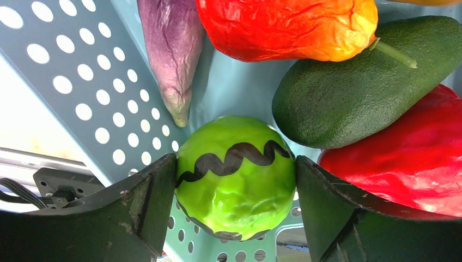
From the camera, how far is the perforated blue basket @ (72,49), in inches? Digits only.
4.6
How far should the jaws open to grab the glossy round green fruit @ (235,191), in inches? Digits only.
2.6
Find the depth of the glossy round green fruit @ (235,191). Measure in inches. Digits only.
4.6
